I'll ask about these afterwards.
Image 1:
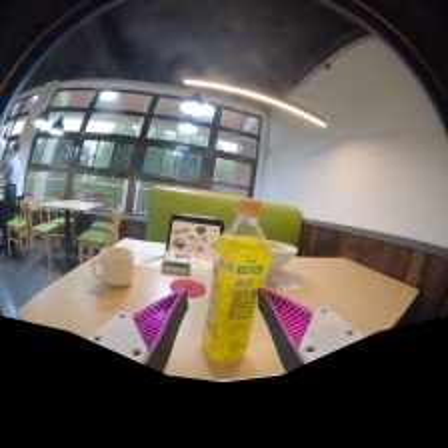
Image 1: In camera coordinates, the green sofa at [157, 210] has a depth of 1.25 m.
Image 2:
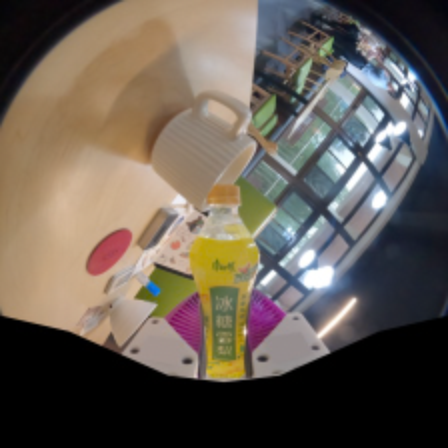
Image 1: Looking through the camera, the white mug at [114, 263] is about 0.31 m away.
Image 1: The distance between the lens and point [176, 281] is 0.43 m.
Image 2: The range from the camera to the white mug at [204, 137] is 0.13 m.
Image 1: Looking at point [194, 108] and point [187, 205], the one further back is point [194, 108].
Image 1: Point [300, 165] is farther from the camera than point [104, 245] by 0.27 m.
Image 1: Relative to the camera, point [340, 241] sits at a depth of 1.06 m.
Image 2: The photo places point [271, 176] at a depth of 2.83 m.
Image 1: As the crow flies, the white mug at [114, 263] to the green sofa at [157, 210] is 0.99 m.
